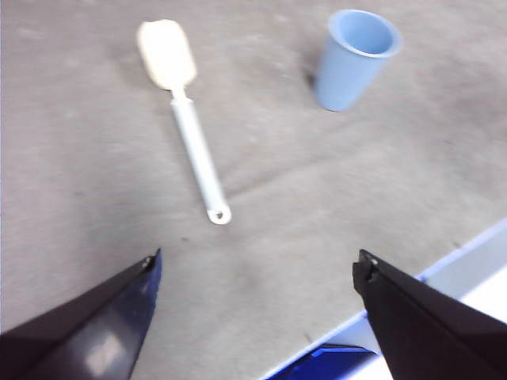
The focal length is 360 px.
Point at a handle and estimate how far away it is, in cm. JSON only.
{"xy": [219, 211], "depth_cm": 38.8}
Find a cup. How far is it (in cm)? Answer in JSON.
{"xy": [363, 39], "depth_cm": 44.3}
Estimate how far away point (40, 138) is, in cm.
39.9
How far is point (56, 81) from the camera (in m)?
0.441
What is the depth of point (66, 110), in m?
0.423
